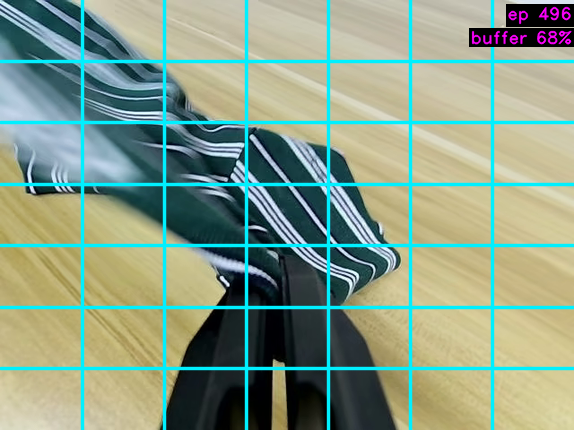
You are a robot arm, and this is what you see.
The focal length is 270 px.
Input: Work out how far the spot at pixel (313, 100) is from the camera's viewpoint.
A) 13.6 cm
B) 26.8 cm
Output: B
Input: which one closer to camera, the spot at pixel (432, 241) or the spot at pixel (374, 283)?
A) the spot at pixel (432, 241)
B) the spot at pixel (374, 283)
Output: B
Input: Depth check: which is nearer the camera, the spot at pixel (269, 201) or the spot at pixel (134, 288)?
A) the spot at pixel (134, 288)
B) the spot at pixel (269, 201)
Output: B
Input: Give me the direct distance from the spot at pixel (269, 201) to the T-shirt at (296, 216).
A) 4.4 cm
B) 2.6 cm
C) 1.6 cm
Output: C
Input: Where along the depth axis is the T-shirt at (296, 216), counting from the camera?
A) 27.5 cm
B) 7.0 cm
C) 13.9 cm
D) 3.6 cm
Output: C
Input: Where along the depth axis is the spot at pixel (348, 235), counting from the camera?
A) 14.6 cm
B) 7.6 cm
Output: A
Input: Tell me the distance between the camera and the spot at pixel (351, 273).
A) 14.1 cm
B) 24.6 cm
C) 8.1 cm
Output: A
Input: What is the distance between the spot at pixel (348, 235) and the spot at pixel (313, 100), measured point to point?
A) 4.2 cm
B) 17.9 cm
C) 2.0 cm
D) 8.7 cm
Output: B
